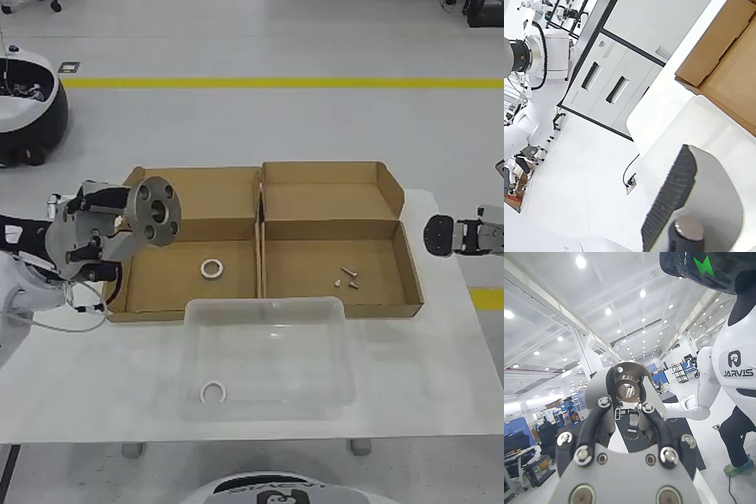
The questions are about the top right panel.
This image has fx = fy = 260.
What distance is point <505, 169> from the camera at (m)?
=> I'd estimate 5.183 m.
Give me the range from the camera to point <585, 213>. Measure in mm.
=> Looks like 2765 mm.
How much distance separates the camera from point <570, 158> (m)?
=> Maybe 4.021 m.
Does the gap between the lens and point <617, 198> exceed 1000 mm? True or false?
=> true
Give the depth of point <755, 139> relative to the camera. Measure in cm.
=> Somewhere near 49.8 cm.
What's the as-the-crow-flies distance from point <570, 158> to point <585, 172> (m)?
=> Somewhere around 0.784 m.
